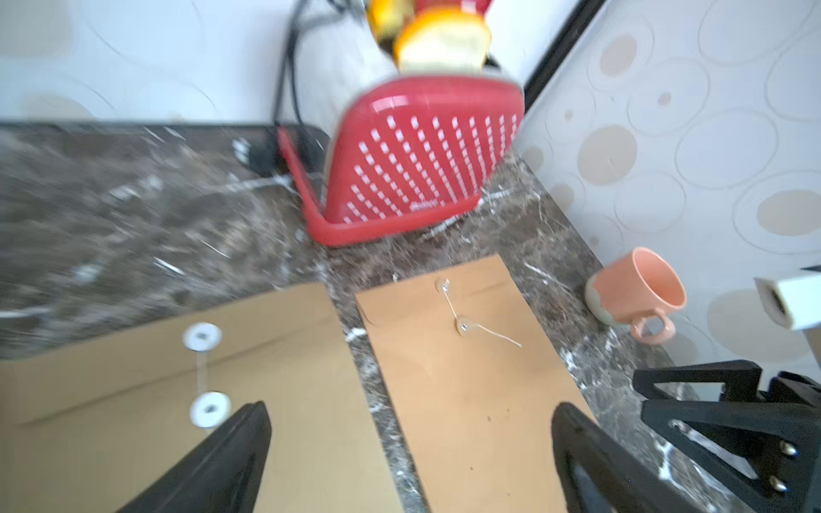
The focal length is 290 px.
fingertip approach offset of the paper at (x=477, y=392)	163 mm
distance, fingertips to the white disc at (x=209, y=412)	228 mm
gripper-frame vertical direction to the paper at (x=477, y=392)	down
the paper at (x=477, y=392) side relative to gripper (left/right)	right
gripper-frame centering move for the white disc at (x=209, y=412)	164 mm to the left, 127 mm down
